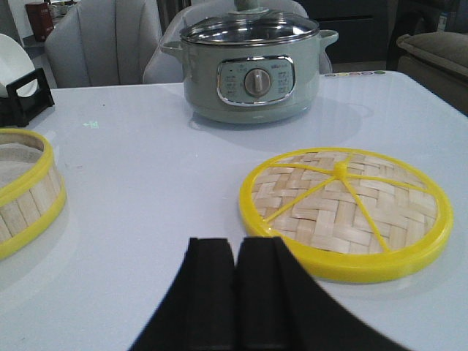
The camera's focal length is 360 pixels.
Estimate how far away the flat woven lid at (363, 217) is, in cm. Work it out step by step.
Physical size: about 20.6 cm
Edges: (239, 200), (450, 229)
Apparent size = sqrt((450 - 239)^2 + (229 - 200)^2) = 213 px
Distance from the camera = focal length * physical size / apparent size = 360 * 20.6 / 213 = 34.8 cm
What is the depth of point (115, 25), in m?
1.468
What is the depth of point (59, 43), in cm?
141.6
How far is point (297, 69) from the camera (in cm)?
56.4
